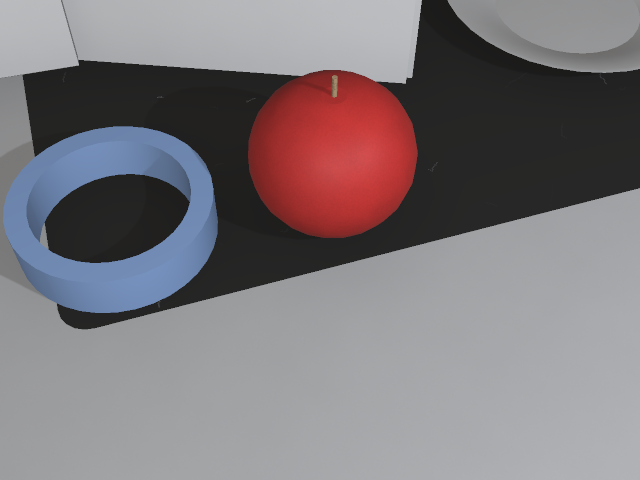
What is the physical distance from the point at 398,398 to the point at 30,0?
0.934ft

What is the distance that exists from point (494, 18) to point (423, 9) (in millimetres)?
46

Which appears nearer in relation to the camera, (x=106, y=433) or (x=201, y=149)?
(x=106, y=433)

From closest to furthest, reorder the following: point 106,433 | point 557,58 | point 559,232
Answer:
point 106,433
point 559,232
point 557,58

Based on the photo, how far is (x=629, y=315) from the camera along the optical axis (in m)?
0.37

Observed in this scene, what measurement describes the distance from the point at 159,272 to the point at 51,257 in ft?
0.16

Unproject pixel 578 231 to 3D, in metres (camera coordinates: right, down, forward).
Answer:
(0.128, -0.004, 0.403)

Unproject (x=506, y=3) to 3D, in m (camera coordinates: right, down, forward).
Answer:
(0.117, -0.149, 0.512)

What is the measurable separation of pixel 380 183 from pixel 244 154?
0.11 metres

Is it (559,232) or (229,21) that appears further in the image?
(229,21)

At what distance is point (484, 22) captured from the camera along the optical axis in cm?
48.6

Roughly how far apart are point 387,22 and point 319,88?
0.10 metres

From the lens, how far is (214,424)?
337mm

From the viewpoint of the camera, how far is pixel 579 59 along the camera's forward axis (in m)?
0.47

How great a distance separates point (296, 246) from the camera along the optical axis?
395 millimetres

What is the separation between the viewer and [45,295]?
37.4 centimetres

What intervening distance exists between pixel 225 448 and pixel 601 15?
0.36m

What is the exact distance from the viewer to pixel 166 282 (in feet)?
1.21

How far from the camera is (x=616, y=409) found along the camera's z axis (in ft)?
1.12

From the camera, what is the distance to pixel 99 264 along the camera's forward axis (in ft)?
1.17

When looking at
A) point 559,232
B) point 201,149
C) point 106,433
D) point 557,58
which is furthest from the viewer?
point 557,58

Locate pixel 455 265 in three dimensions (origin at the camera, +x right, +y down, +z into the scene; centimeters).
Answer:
(6.5, 1.2, 38.9)
